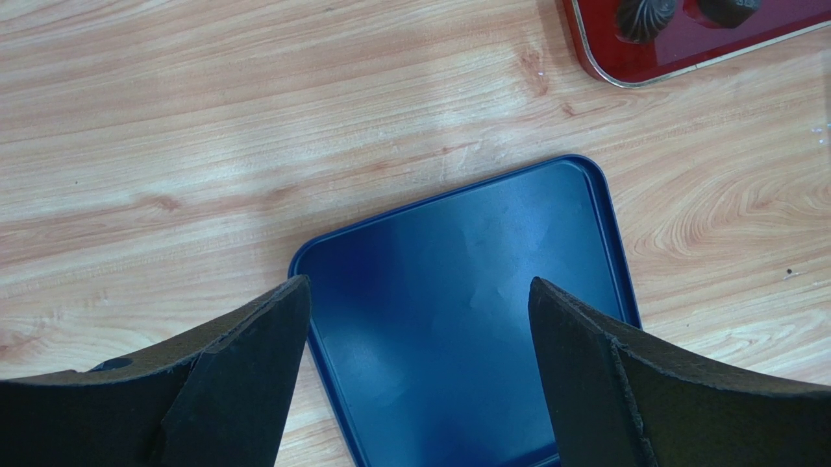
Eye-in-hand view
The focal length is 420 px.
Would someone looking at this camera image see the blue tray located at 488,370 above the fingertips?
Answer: No.
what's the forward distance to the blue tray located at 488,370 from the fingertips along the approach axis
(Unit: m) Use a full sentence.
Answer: The blue tray located at 488,370 lies ahead of the gripper tips, along the gripper axis, by 0.021 m.
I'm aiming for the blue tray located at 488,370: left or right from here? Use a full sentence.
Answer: Relative to the end effector, the blue tray located at 488,370 falls on the right.
